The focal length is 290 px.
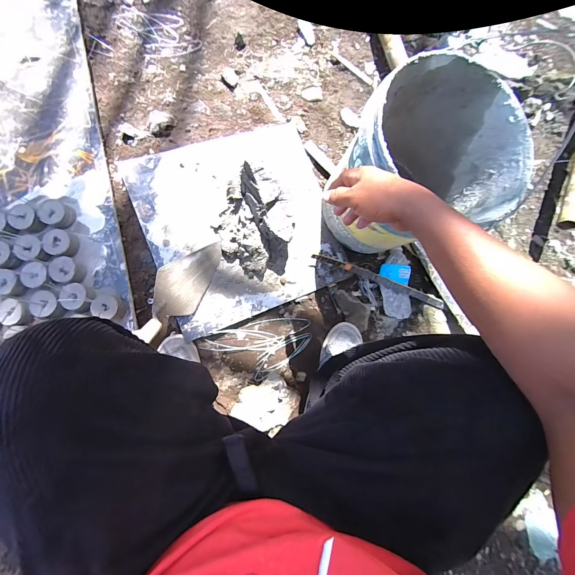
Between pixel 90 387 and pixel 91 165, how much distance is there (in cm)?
59.7

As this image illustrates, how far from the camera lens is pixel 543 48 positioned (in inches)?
33.09

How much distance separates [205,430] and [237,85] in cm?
81.5

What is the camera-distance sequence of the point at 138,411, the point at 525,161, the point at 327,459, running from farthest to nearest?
the point at 525,161 > the point at 327,459 > the point at 138,411

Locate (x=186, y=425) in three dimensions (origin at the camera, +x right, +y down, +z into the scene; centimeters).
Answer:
(-10.8, 14.8, 30.6)

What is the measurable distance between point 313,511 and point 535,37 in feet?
4.358

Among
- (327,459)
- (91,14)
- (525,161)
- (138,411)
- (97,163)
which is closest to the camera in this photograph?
(138,411)

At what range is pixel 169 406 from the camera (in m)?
0.291

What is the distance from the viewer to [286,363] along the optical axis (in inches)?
26.69

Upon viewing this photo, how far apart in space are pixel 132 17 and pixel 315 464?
106.8 centimetres

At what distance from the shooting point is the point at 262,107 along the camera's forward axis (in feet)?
2.465

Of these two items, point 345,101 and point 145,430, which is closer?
point 145,430

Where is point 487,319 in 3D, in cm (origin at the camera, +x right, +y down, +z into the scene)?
(17.6, 2.8, 25.1)

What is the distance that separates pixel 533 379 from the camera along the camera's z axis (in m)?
0.220

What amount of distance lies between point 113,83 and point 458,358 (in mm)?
932

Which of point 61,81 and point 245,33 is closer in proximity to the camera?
point 61,81

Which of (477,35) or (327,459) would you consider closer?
(327,459)

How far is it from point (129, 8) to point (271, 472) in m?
1.080

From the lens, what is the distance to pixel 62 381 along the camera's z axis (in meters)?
0.220

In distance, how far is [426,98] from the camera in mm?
561

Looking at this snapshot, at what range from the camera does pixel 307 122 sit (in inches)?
30.22

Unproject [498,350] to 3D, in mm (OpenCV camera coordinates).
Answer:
(183, 54, 247)

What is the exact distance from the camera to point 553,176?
2.643 ft
